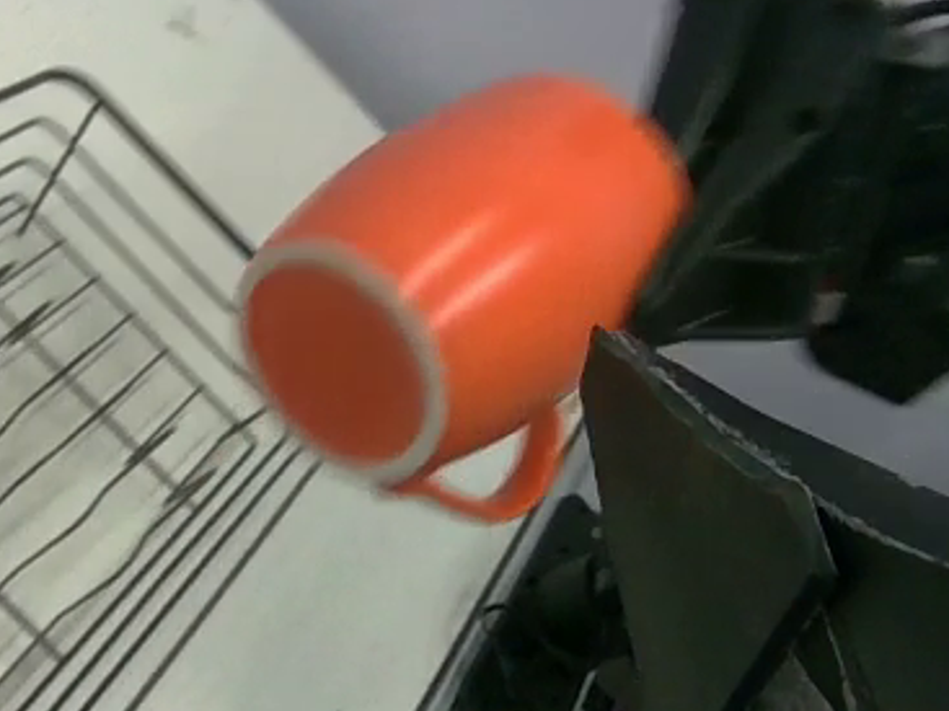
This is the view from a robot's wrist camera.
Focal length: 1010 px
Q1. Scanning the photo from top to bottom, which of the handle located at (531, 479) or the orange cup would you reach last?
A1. the handle

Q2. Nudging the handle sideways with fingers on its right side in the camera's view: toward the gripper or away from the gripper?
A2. toward the gripper

